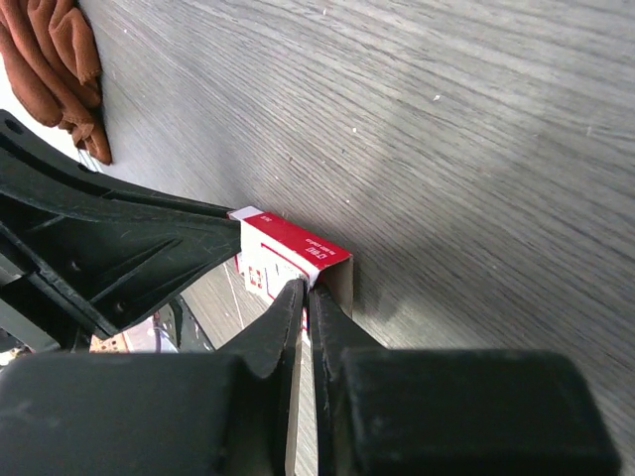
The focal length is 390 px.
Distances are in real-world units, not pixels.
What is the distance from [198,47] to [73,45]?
9.17 inches

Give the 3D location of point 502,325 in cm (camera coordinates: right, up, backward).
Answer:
(5.2, -2.3, -10.6)

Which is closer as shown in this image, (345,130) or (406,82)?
(406,82)

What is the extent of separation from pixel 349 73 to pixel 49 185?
123 mm

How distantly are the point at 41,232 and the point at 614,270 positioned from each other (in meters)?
0.189

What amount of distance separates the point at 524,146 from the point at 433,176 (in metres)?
0.026

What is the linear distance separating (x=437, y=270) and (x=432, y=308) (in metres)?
0.014

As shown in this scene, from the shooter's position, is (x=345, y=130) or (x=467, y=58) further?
(x=345, y=130)

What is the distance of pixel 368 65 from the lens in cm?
11.6

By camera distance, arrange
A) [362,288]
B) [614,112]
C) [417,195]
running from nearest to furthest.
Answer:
[614,112], [417,195], [362,288]

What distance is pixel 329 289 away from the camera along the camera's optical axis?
0.144m

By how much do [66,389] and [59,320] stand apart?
166mm

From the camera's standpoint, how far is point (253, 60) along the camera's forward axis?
0.532ft

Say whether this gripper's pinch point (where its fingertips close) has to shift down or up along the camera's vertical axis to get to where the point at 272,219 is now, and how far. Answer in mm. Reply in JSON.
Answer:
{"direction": "up", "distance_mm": 28}

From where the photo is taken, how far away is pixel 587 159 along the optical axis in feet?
0.258

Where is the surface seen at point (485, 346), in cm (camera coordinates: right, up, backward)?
(5.0, -3.0, -11.3)

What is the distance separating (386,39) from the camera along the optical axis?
0.354 ft

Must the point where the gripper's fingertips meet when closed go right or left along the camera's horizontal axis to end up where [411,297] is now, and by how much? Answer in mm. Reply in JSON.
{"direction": "right", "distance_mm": 35}

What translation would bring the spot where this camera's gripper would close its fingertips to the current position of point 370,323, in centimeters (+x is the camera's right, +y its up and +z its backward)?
(2.5, -1.4, -0.3)

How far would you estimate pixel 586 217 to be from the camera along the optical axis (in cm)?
8.2

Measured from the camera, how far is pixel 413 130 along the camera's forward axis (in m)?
0.110

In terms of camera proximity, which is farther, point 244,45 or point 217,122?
point 217,122

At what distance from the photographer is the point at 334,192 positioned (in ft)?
0.479

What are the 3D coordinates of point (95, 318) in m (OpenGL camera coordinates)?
(-0.098, -0.035, -0.175)

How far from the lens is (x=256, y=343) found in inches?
3.36

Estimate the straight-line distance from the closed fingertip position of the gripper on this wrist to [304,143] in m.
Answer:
0.056

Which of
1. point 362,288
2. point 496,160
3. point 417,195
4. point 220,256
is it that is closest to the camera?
point 496,160
